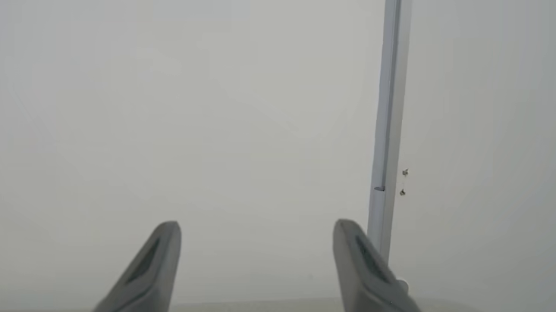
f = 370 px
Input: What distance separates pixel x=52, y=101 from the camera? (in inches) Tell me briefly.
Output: 21.2 in or so.
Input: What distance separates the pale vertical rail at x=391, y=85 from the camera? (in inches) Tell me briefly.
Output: 25.5 in or so.
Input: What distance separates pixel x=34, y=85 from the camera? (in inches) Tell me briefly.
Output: 20.9 in or so.
